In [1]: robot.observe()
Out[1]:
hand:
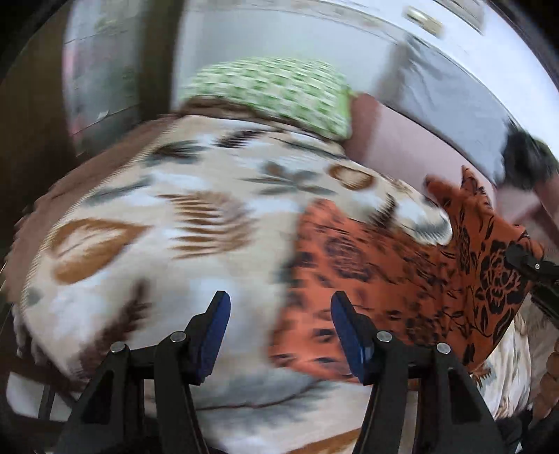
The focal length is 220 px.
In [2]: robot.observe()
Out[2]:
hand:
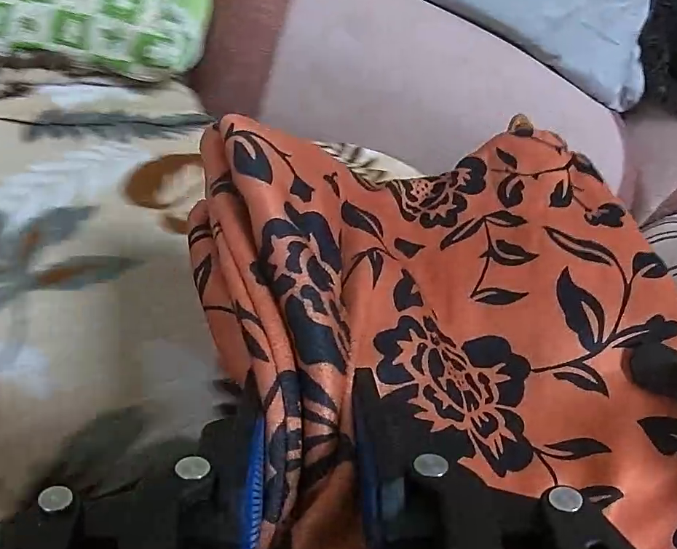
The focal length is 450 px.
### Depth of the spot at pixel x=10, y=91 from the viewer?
0.331 meters

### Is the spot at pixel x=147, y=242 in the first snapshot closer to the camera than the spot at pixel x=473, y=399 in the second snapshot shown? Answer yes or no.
No

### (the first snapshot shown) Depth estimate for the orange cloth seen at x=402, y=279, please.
0.282 meters

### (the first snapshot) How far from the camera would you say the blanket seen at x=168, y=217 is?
0.274 meters

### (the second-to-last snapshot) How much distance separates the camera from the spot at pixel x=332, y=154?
0.562 meters

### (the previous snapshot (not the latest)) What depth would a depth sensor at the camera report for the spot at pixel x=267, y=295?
0.229 meters

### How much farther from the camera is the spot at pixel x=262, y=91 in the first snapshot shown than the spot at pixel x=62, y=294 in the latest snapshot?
0.229 meters

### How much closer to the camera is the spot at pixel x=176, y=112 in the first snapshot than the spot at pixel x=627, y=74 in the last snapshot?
0.232 meters

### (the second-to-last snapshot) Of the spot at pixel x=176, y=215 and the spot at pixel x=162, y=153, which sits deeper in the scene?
The spot at pixel x=162, y=153

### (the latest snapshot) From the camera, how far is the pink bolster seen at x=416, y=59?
0.537 meters

